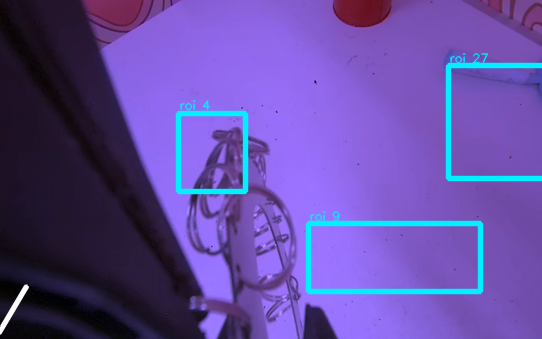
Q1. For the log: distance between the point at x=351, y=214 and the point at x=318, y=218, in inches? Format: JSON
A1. {"answer_in": 1.5}

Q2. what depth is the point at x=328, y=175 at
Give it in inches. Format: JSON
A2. {"answer_in": 17.0}

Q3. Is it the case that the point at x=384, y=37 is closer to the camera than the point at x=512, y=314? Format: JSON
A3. {"answer": false}

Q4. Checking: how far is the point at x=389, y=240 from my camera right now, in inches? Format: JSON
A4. {"answer_in": 15.4}

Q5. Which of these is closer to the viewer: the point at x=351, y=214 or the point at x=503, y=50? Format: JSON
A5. {"answer": "point at x=351, y=214"}

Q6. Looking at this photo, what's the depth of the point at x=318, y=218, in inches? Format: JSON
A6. {"answer_in": 16.2}

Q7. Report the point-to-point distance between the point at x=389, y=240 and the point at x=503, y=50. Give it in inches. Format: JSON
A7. {"answer_in": 12.5}

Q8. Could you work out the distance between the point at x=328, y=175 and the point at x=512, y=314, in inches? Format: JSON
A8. {"answer_in": 8.7}

